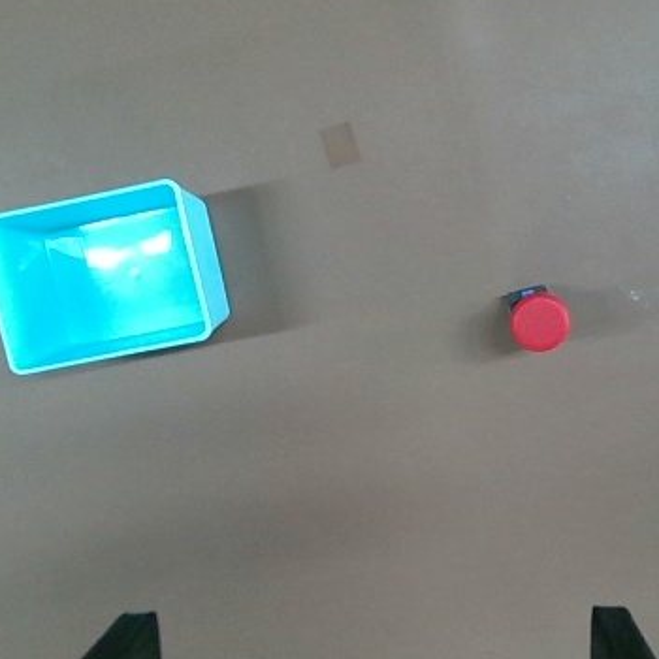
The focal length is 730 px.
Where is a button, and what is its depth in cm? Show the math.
Pixel: (539, 321)
Endpoints: (512, 337), (568, 309)
Size in the image = sqrt((568 - 512)^2 + (337 - 309)^2) = 63 px
Physical size: about 4.1 cm
Distance from the camera = focal length * physical size / size in the image = 730 * 4.1 / 63 = 47.5 cm
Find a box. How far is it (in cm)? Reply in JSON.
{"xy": [100, 273], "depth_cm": 55.6}
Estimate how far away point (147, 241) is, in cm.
55.1
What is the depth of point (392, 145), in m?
0.54
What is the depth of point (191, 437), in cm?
57.5
